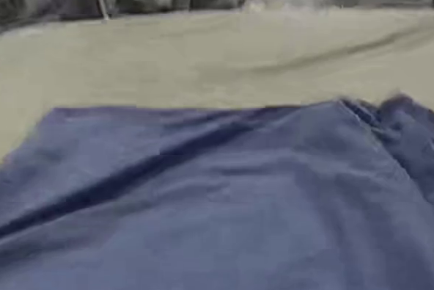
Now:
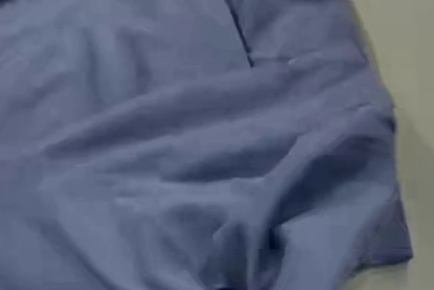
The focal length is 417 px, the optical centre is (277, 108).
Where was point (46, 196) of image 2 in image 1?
out of view
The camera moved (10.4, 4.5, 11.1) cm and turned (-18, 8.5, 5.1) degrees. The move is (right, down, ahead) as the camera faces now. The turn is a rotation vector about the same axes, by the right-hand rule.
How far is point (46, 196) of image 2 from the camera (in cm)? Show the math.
In image 1: out of view, so can't triangulate
Estimated depth ≈ 15.5 cm
